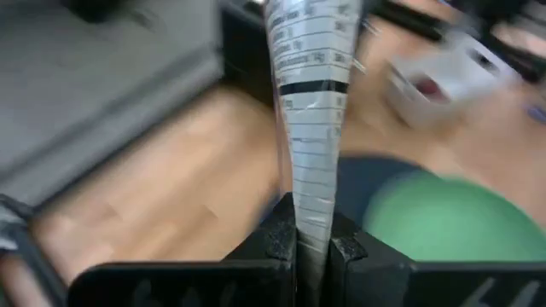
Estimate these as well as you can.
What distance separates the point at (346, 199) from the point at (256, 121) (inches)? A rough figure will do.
9
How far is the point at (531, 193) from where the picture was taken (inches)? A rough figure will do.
18
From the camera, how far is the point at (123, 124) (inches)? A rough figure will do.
65
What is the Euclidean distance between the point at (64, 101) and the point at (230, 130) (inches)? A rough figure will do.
71
